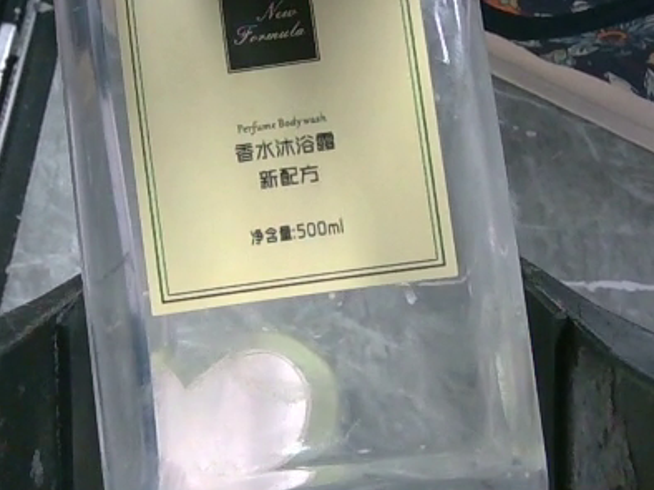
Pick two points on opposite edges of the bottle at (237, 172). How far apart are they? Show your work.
True size ≈ 6.7 cm
Opposite edges: (77, 189), (499, 145)
Size in pixels = √((499 - 77)² + (189 - 145)²) = 424 px
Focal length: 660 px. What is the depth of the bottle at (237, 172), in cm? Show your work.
Distance = focal length × true size / size in pixels = 660 × 6.7 / 424 = 10.4 cm
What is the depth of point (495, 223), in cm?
10.2
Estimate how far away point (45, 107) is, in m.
0.43
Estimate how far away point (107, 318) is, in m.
0.10
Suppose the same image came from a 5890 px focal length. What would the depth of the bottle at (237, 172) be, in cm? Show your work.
Distance = focal length × true size / size in pixels = 5890 × 6.7 / 424 = 93.1 cm
